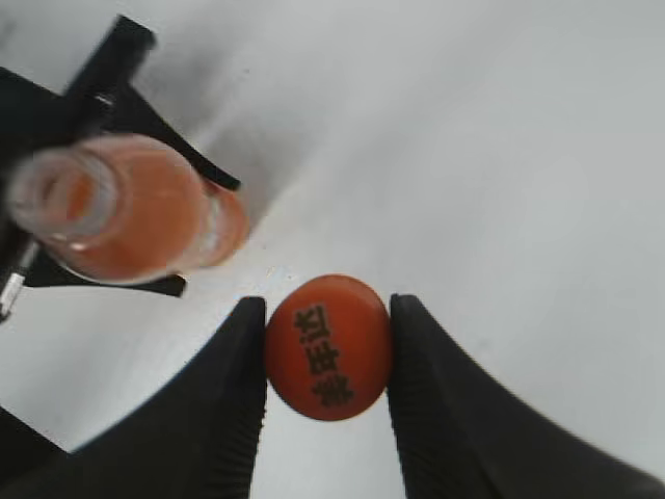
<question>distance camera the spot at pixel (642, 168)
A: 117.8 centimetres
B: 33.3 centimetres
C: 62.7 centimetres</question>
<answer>B</answer>
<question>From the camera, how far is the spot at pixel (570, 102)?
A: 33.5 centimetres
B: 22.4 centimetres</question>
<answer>A</answer>
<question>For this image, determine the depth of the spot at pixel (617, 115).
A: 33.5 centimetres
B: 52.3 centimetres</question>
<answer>A</answer>
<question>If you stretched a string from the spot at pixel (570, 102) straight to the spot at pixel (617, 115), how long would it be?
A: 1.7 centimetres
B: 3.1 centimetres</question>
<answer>B</answer>
